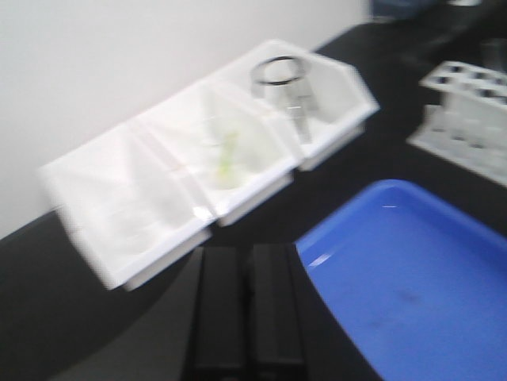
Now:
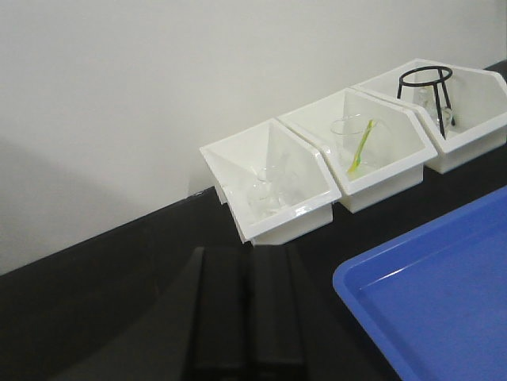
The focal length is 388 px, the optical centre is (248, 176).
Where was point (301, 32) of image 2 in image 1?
[143, 18]
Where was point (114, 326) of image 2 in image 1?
out of view
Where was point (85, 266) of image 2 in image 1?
out of view
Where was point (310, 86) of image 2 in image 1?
[165, 77]
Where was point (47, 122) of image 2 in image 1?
out of view
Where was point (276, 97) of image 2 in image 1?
[127, 94]
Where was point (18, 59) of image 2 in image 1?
out of view
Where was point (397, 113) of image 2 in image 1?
[253, 120]
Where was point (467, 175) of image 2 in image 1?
[324, 172]
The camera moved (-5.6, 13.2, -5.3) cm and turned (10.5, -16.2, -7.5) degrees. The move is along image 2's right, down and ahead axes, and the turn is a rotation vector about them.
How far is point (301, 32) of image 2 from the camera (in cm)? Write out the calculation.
In image 1: (143, 18)
Lens distortion: small
With the camera's turn undone = (143, 18) rotated by (-10.5, 16.2, 7.5) degrees = (273, 95)
Shift in y = 95 - 32 = 63 px
Pixels from centre = 95 - 176 = -81 px
Depth = (focal length * move down - pixels from centre * move ahead) / shift = (388 * 13.2 - (-81) * (-5.3)) / 63 = (5121.6 - 429.3) / 63 = 4692.3 / 63 = 74.5 cm
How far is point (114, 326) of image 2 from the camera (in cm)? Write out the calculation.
In image 1: out of view, so can't triangulate
Estimated depth ~ 55.3 cm
